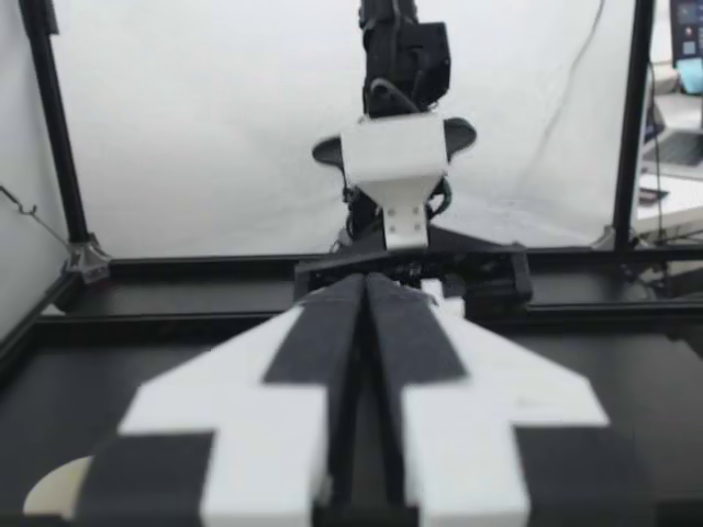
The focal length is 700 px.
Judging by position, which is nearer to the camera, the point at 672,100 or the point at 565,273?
the point at 565,273

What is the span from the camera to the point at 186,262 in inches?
33.95

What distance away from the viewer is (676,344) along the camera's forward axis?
0.665 metres

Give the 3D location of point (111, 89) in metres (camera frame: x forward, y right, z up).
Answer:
(0.822, -0.307, 0.200)

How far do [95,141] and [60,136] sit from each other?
0.040 meters

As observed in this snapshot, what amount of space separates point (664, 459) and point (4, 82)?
720 mm

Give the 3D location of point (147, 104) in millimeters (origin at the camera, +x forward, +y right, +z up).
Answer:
(829, -267, 184)

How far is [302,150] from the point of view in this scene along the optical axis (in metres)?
0.849

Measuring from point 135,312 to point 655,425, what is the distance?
538 mm

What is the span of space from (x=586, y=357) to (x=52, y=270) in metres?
0.604

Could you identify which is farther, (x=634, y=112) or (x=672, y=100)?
(x=672, y=100)

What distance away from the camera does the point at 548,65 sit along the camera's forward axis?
0.816m

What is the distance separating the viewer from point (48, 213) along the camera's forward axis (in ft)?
2.674

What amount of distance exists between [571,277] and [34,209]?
61.6 centimetres

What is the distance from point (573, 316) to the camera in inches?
28.49

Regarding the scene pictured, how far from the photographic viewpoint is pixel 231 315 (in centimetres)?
72.7

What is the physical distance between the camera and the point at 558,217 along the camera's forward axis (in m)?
0.891

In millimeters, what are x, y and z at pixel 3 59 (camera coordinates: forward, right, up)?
(731, -386, 210)

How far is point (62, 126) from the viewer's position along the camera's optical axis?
0.818 m

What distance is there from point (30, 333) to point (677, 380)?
0.624 metres
